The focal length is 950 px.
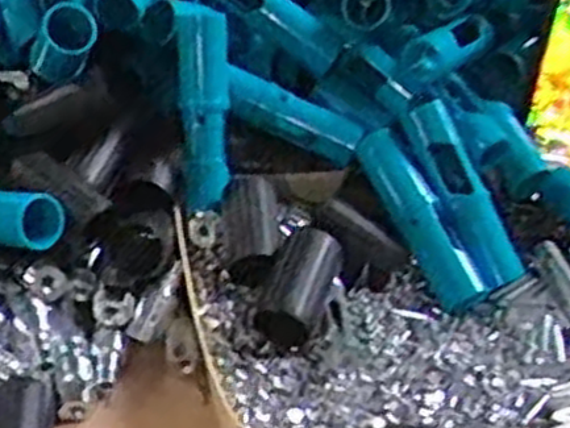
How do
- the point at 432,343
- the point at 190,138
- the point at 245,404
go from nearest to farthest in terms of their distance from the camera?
1. the point at 245,404
2. the point at 432,343
3. the point at 190,138

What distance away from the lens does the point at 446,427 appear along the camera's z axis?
0.487 metres

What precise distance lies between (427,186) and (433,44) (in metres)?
0.089

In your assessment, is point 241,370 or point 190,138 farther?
point 190,138

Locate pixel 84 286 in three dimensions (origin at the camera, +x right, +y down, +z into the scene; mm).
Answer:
(-117, 42, 553)

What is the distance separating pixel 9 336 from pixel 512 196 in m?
0.326

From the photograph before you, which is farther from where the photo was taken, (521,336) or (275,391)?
(521,336)

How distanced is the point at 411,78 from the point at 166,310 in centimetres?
21.2

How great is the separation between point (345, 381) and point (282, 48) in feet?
0.769

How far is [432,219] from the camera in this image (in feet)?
1.871

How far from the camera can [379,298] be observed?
1.877ft

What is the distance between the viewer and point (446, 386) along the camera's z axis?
512 mm

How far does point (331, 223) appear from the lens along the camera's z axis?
0.590m

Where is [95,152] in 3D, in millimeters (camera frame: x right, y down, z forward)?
(-117, -38, 582)

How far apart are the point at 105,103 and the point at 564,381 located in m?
0.315

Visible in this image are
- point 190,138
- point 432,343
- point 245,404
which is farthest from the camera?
point 190,138

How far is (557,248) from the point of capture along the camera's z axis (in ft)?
1.957

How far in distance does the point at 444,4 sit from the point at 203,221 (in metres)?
0.212

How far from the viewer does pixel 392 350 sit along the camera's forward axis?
0.523 metres

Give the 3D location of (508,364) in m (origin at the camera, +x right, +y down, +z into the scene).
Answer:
(0.126, 0.085, 0.534)

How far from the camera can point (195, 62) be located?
1.900 ft

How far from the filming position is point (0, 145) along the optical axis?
58.6cm
